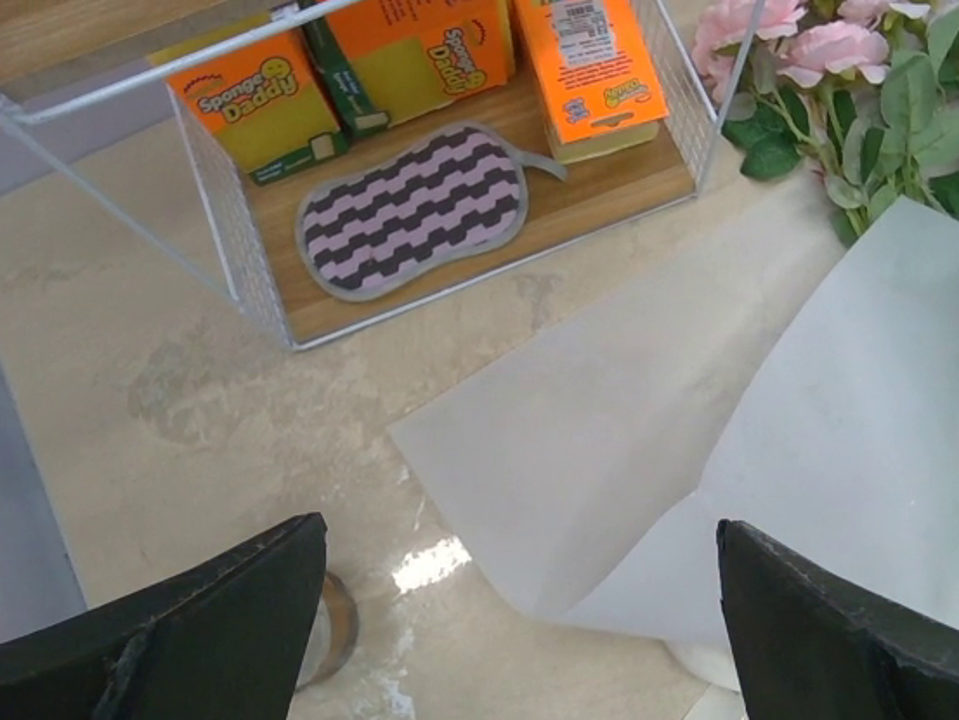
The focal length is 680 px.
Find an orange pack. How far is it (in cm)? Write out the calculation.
Location: (592, 63)
Edges: (537, 75), (643, 41)
Span in pixels = sqrt((643 - 537)**2 + (75 - 41)**2) = 111 px
Actual span ~ 7.0 cm
Distance = focal length * actual span / span in pixels = 680 * 7.0 / 111 = 42.9 cm
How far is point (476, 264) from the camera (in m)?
0.454
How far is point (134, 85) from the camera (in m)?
0.225
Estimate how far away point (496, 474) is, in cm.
43.7
